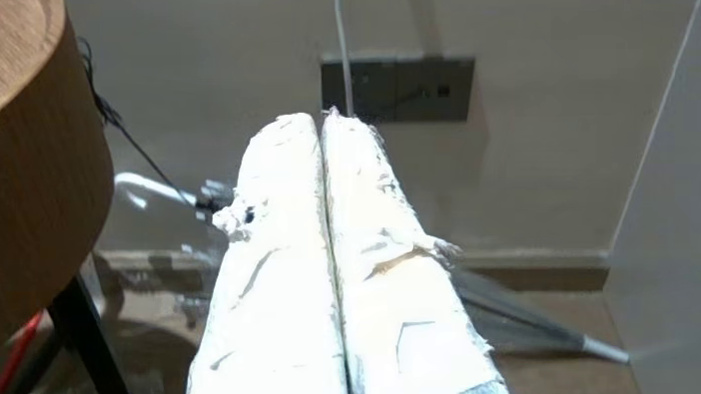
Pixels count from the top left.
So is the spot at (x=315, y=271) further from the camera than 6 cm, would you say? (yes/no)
yes
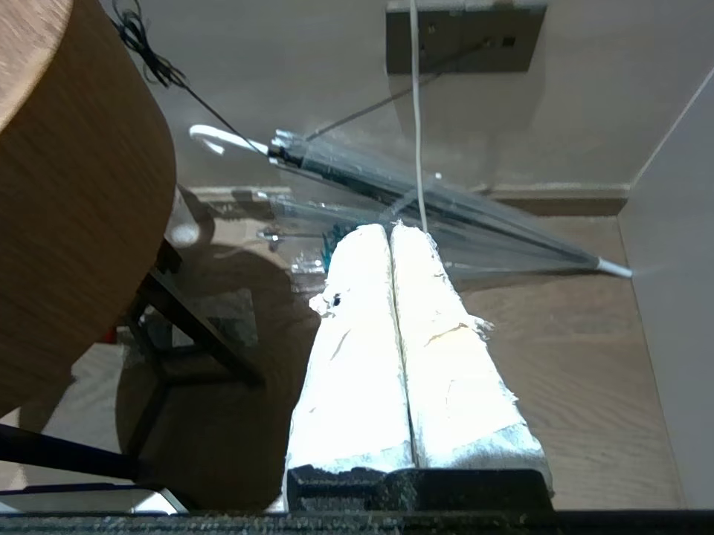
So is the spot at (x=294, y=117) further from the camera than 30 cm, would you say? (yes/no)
yes
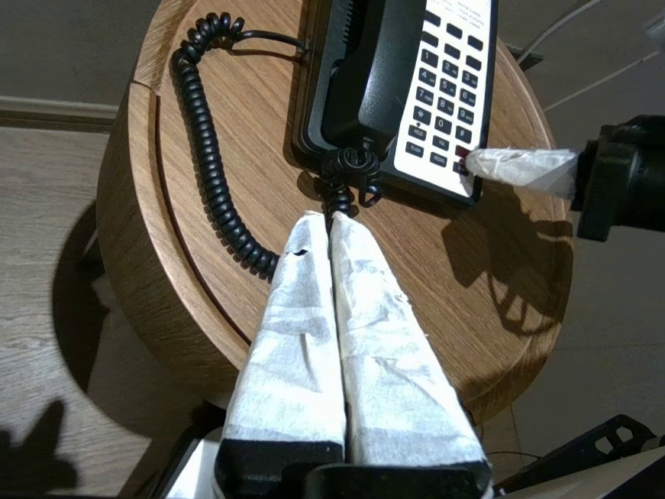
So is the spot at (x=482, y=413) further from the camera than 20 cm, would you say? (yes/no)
yes
